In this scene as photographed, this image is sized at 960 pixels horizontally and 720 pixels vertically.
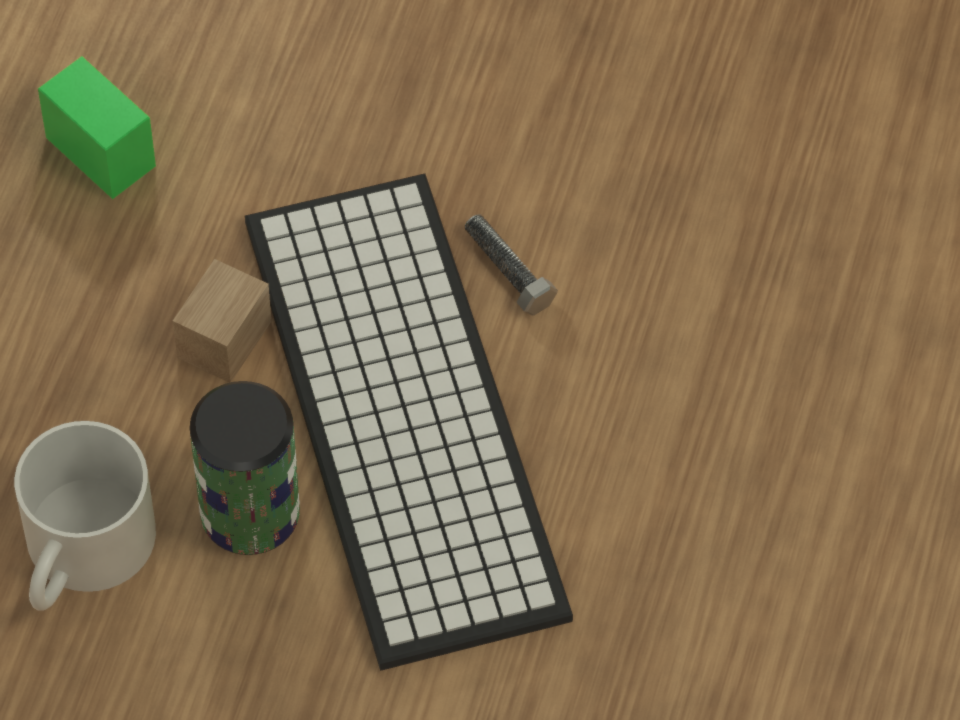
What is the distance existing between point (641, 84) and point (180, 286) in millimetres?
364

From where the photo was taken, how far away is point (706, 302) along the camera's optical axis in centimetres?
248.8

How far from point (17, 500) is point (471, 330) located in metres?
0.340

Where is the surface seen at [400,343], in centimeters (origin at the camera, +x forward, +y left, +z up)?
(244.9, 5.4, 1.1)

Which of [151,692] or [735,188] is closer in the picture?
[151,692]

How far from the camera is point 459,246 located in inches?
98.81

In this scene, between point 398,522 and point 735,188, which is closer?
point 398,522

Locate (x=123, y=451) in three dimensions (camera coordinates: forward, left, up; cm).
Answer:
(236.1, 23.3, -6.0)

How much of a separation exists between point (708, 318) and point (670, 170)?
12.4 centimetres

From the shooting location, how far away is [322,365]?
2.440 metres

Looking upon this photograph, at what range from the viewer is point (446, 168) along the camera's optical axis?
2543mm

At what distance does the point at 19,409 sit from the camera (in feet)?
8.006

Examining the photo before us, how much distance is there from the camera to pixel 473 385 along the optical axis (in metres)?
2.433

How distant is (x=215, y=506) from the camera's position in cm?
233.5

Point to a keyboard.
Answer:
[406, 423]

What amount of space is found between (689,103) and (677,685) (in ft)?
1.501

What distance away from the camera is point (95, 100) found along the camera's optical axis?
2.495 metres

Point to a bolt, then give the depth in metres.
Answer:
(512, 267), 2.478 metres
